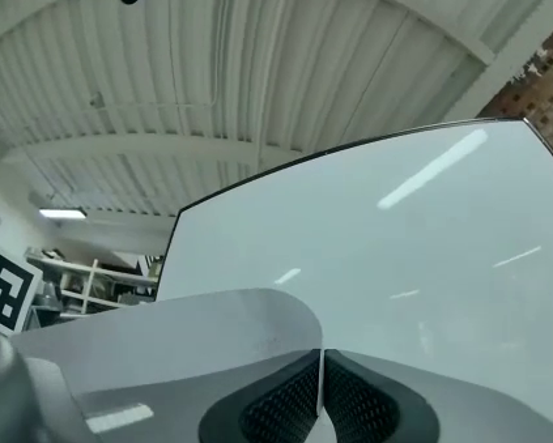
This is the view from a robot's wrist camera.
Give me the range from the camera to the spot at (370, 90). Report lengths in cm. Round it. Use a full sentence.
The spot at (370, 90) lies at roughly 130 cm from the camera.
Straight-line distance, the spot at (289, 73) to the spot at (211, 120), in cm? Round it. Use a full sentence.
The Euclidean distance from the spot at (289, 73) to the spot at (211, 120) measures 79 cm.
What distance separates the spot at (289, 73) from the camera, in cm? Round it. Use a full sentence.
Looking through the camera, the spot at (289, 73) is about 134 cm away.
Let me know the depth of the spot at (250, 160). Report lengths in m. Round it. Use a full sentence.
The z-distance from the camera to the spot at (250, 160) is 1.92 m.
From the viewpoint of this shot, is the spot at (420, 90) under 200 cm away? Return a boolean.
True
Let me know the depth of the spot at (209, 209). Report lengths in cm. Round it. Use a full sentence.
From the lens, the spot at (209, 209) is about 65 cm away.
